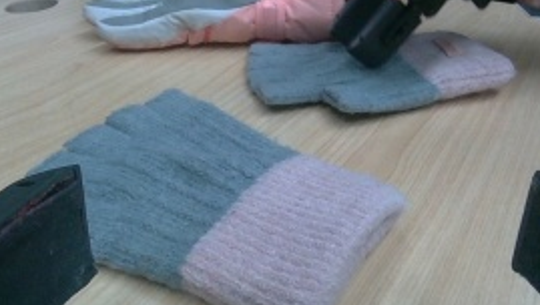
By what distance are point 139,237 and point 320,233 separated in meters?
0.067

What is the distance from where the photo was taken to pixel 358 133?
239 mm

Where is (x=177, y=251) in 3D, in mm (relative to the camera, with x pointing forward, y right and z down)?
(154, -33, 36)

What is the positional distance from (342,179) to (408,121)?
0.092m

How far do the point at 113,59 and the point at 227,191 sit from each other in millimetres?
197

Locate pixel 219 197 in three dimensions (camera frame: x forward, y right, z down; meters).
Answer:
(0.175, -0.020, 0.018)

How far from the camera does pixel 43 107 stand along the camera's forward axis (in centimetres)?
26.5

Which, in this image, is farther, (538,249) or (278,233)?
(278,233)

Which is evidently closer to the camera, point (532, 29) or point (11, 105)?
point (11, 105)

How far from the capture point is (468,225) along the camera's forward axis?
18.1 cm

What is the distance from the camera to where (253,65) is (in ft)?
0.952

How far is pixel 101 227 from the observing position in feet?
0.551

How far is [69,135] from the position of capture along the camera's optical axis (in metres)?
0.239

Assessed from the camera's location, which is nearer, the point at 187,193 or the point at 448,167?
the point at 187,193

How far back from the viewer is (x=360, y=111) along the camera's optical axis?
0.247 metres

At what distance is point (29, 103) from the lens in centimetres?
27.0

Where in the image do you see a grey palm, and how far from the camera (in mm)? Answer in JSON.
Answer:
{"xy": [237, 3], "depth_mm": 322}
